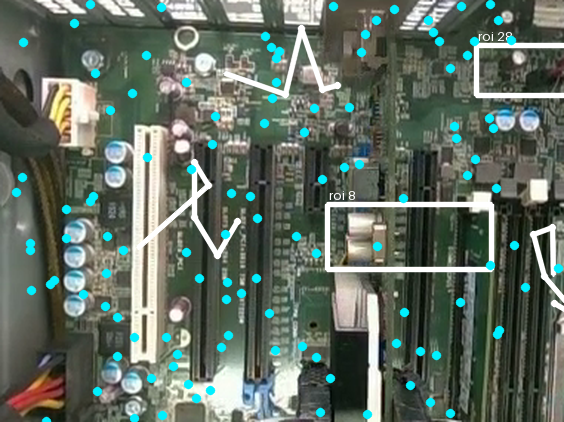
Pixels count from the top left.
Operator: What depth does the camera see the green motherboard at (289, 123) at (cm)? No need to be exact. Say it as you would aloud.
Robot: Twenty-two centimetres
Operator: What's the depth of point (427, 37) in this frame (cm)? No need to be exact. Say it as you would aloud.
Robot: Twenty-two centimetres
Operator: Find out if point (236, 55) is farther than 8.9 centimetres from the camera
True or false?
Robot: True
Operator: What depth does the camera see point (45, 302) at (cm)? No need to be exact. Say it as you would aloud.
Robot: Twenty-three centimetres
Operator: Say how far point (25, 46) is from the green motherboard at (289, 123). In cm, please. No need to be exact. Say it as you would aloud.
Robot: Nine centimetres
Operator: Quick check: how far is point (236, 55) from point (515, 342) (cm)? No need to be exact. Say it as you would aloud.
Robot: Sixteen centimetres
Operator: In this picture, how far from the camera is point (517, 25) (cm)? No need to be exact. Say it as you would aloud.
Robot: Twenty-one centimetres
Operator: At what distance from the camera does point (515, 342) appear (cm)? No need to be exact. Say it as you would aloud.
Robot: Twenty-two centimetres
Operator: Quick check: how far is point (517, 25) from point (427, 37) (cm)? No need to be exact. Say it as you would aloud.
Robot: Three centimetres
